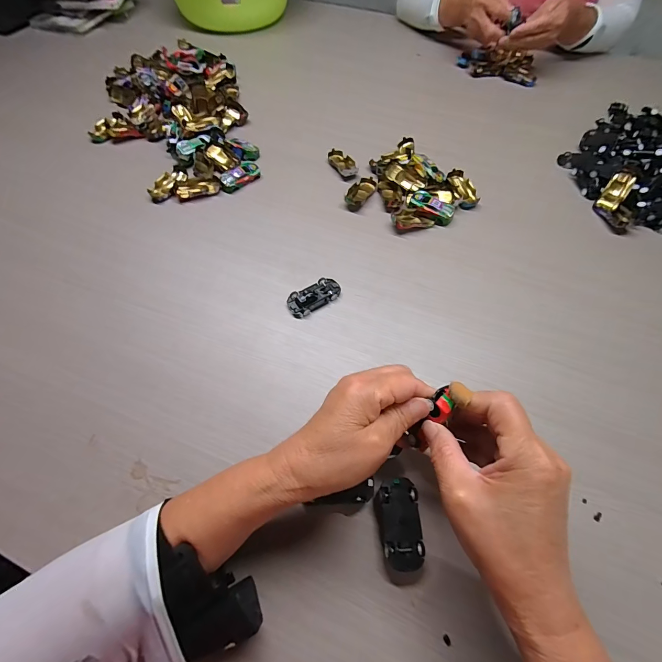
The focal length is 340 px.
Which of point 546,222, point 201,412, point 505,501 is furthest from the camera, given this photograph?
point 546,222

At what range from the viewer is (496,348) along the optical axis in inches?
14.86

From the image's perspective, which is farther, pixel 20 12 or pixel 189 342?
pixel 20 12

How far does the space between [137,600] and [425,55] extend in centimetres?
99.7

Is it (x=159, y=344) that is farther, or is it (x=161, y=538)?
(x=159, y=344)

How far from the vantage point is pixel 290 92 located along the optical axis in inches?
26.48

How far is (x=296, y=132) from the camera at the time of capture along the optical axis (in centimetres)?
59.5

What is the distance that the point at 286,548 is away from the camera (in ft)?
0.908

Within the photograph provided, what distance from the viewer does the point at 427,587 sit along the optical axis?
10.49 inches

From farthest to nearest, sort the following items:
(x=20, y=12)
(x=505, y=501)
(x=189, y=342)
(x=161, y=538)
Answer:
(x=20, y=12) → (x=189, y=342) → (x=161, y=538) → (x=505, y=501)

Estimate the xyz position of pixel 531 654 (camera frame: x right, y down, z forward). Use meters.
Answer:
(0.107, 0.173, 0.181)

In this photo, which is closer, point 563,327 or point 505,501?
point 505,501

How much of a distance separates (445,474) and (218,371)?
24.2cm

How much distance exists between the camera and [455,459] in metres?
0.226

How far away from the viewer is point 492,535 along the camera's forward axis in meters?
0.192

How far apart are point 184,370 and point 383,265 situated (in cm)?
26.4

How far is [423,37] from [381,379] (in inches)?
35.52

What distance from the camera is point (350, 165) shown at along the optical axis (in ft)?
1.728

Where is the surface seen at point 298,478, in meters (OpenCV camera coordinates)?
(-0.021, 0.096, 0.221)

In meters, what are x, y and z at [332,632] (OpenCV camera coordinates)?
(0.001, 0.225, 0.253)

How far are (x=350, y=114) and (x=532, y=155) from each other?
332 millimetres

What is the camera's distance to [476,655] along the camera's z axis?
0.795 feet

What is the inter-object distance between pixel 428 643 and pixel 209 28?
110.6 cm
